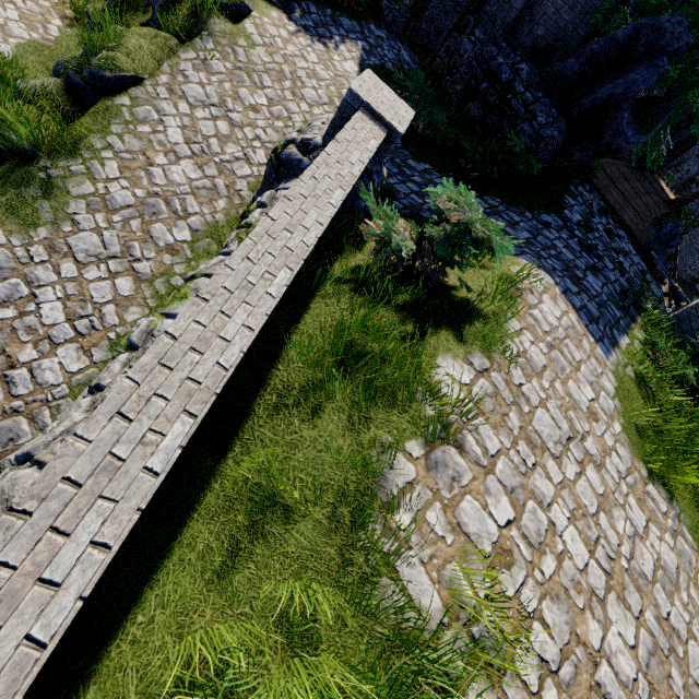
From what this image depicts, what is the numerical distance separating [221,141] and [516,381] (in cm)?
715

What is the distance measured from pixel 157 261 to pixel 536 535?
257 inches

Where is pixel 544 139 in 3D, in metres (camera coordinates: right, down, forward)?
(5.34, -5.76, 9.57)

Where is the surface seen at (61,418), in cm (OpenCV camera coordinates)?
(-251, 60, 304)

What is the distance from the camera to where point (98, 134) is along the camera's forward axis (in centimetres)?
606

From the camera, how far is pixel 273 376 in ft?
11.5

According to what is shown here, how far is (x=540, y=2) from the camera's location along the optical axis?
29.8 feet

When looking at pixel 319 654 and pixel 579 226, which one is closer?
pixel 319 654

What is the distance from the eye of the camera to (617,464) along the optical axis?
14.7 ft

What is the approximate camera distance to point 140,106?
652 cm

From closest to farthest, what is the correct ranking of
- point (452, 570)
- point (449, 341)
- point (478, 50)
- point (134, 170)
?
point (452, 570) < point (449, 341) < point (134, 170) < point (478, 50)

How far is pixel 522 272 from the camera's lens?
5.15 metres

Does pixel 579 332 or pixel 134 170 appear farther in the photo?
pixel 134 170

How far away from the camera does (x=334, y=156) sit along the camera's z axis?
4152 mm

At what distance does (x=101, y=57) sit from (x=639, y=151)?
14416mm

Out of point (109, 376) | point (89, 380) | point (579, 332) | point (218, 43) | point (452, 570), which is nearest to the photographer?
point (452, 570)

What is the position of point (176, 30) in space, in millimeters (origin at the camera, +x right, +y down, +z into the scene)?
(-3726, -6877, 7523)

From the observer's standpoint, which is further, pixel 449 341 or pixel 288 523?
pixel 449 341

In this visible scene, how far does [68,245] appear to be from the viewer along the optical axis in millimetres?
5434

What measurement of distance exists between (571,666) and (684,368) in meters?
6.53

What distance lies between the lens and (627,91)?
8.09 m

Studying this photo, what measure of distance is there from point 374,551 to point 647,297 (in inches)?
360

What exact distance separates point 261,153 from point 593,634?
8936 mm
